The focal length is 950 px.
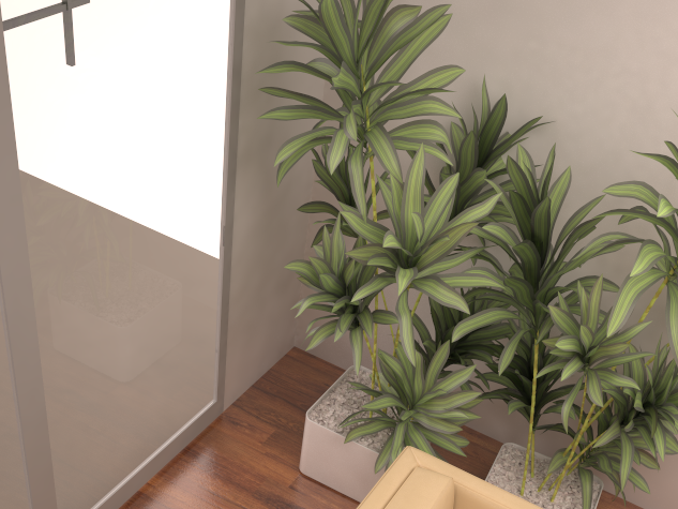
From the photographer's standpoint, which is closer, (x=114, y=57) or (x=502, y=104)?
(x=114, y=57)

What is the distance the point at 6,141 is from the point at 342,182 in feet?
3.96

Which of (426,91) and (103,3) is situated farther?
(426,91)

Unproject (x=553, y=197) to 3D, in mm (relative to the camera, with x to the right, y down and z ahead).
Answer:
(699, -185, 3110)

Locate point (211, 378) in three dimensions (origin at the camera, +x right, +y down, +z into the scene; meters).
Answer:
(-0.52, 0.50, 3.85)

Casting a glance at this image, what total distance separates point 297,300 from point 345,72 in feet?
5.72

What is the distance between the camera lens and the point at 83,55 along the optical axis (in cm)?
256

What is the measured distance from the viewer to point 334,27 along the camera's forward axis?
9.05 feet

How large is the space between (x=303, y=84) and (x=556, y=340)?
147 cm

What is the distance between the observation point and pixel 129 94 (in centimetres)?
278

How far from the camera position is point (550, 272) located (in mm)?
3095

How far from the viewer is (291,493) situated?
3729mm

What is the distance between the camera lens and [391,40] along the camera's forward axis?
2870mm

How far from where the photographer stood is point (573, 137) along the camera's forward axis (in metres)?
3.38

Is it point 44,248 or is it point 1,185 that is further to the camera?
point 44,248

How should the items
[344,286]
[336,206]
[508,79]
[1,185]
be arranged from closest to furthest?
[1,185] → [344,286] → [508,79] → [336,206]

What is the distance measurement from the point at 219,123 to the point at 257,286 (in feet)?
2.94

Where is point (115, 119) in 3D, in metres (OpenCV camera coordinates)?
(-0.62, -0.36, 2.76)

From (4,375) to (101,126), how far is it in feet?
2.43

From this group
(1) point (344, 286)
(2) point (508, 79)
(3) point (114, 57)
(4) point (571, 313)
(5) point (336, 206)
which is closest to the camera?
(3) point (114, 57)

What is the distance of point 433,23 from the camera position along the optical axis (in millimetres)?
2799

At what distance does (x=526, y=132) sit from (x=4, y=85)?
1760mm

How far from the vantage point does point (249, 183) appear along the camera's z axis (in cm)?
358
